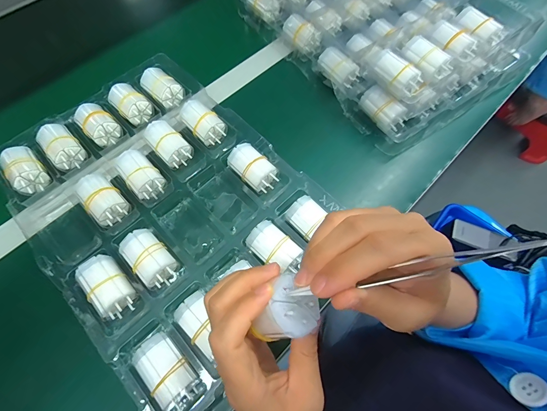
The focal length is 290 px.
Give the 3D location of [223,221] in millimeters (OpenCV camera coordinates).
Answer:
(-61, 20, 349)

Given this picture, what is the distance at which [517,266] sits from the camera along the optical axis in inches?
23.41

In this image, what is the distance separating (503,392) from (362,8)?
50.3cm

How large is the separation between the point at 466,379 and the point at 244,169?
10.62 inches

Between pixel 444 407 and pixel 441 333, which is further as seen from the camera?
pixel 441 333

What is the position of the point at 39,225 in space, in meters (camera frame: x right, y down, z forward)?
(-0.277, 0.023, 0.330)

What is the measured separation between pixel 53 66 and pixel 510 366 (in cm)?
172.2

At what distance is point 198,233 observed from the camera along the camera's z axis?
1.120ft

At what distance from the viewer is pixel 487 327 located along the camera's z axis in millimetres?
234

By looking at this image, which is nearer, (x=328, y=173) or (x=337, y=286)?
(x=337, y=286)

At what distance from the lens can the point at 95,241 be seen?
324 mm

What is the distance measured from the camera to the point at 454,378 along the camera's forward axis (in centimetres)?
21.5

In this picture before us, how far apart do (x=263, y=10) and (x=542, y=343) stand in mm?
531

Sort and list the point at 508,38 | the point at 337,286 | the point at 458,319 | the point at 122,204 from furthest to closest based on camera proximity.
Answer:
1. the point at 508,38
2. the point at 122,204
3. the point at 458,319
4. the point at 337,286

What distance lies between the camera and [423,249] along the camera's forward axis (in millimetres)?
160

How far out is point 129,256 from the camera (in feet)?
0.969

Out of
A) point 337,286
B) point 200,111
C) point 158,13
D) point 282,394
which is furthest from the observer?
point 158,13

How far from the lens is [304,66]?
446mm

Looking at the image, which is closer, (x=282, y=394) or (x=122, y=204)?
(x=282, y=394)

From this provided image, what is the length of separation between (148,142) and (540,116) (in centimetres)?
135.7

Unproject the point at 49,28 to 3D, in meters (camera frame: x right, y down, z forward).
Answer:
(-0.939, -0.742, 1.161)

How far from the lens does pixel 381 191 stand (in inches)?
14.88

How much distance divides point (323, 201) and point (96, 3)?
4.630ft
